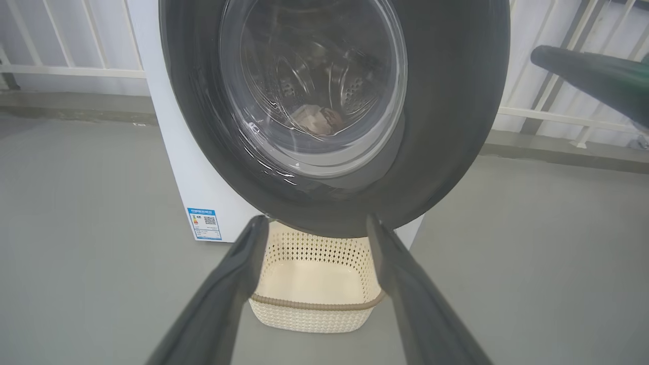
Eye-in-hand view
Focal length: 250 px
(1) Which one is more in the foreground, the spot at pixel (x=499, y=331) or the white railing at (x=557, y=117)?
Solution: spot at pixel (x=499, y=331)
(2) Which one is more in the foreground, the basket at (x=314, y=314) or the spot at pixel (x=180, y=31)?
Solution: spot at pixel (x=180, y=31)
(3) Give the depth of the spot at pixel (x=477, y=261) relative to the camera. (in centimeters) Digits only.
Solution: 66.4
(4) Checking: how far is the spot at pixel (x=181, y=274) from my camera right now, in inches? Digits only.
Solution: 22.5
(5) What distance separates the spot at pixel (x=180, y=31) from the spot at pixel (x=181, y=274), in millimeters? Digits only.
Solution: 512
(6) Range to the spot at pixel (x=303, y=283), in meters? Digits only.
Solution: 0.582
